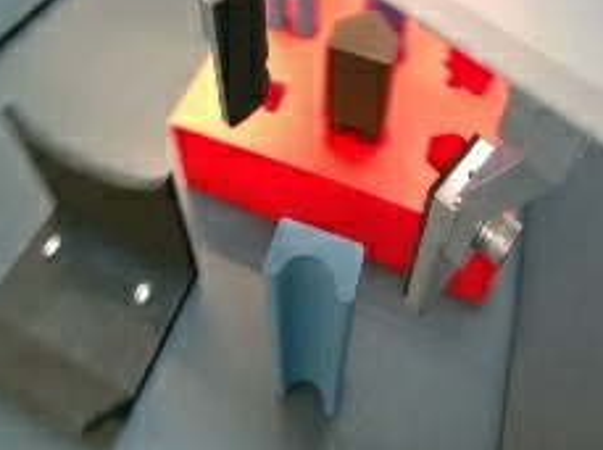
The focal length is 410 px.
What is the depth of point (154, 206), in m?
0.245
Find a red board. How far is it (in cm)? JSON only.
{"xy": [283, 161], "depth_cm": 26.6}
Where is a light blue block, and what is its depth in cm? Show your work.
Pixel: (312, 275)
Opposite edges: (270, 310), (351, 323)
Apparent size = √((351 - 270)² + (323 - 310)²) = 82 px
Actual size ≈ 3.7 cm
Distance from the camera = focal length × actual size / apparent size = 410 × 3.7 / 82 = 18.5 cm
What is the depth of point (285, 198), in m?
0.288
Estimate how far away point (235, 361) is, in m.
0.260
